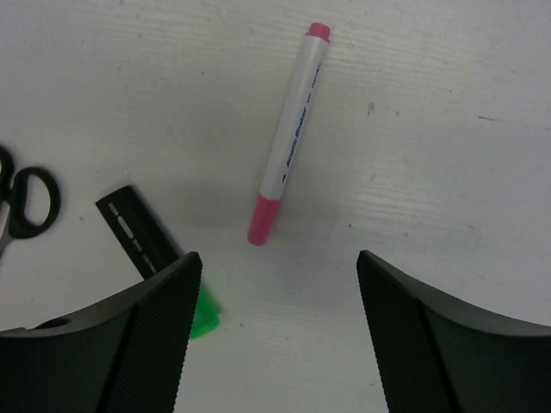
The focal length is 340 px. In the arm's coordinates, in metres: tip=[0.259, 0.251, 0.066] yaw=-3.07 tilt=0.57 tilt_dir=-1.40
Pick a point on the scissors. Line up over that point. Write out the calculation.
Scissors: pixel (18, 228)
Where the gripper would land: (286, 212)
Gap right in the image ~ -0.167 m
Gap up in the image ~ -0.011 m
Image right, in the arm's axes = (cos(yaw), sin(yaw)) = (cos(-3.07), sin(-3.07)) = (-0.997, -0.072)
Image up, in the arm's axes = (-sin(yaw), cos(yaw)) = (0.072, -0.997)
Move = gap right * image right + gap up * image up = -0.167 * (-0.997, -0.072) + (-0.011) * (0.072, -0.997) = (0.166, 0.023) m
Target = tip + move = (0.259, 0.251) + (0.166, 0.023) = (0.425, 0.274) m
Length of the move = sqrt(0.166**2 + 0.023**2) = 0.168 m
Lined up to begin with (within 0.02 m)? 0.168 >= 0.02, so no
